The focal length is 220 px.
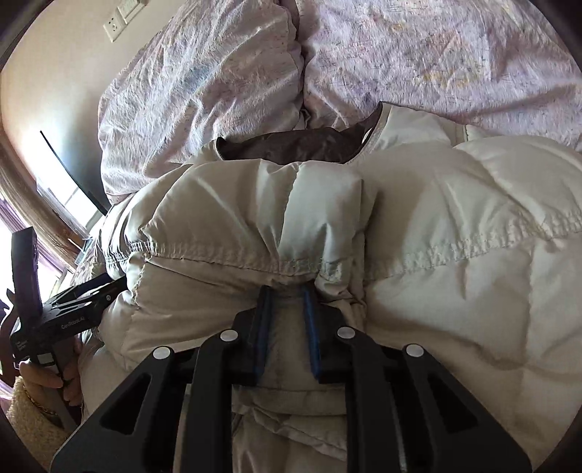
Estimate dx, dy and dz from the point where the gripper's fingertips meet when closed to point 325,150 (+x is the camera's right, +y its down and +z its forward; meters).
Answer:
(0.032, -0.117, 0.067)

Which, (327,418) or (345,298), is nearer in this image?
(327,418)

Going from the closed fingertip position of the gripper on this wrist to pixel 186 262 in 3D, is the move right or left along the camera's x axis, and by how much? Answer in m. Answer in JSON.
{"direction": "left", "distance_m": 0.057}

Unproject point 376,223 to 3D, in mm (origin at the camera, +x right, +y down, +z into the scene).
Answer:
(44, -7, 109)

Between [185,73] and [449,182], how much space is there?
0.34 metres

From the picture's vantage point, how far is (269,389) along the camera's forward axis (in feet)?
0.27

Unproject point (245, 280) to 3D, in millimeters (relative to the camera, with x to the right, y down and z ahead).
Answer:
(-23, 22, 111)

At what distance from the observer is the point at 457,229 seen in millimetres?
84

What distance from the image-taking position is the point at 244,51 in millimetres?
198

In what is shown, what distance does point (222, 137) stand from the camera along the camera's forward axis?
0.817 ft

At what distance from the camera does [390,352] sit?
0.07m

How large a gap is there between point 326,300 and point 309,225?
0.04 m

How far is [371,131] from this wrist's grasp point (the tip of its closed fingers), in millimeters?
157

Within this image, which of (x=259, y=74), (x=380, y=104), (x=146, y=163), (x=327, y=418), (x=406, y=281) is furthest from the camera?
(x=146, y=163)

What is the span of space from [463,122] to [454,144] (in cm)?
6.2

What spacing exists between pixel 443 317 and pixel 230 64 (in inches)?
12.18

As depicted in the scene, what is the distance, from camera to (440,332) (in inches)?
3.02

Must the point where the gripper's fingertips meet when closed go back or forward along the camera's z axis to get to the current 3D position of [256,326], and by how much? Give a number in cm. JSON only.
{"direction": "back", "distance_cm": 4.5}

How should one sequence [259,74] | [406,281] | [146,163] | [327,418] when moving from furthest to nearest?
[146,163] → [259,74] → [406,281] → [327,418]

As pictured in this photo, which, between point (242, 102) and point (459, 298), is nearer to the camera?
point (459, 298)

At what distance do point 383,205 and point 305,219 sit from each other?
0.139 feet

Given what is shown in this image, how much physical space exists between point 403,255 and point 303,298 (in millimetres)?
53

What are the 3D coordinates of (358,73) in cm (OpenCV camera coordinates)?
(7.4, -17.7, 18.8)

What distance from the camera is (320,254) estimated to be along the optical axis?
0.350ft

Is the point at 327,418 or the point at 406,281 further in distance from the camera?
the point at 406,281

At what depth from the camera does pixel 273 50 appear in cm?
20.1

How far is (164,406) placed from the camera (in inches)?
1.79
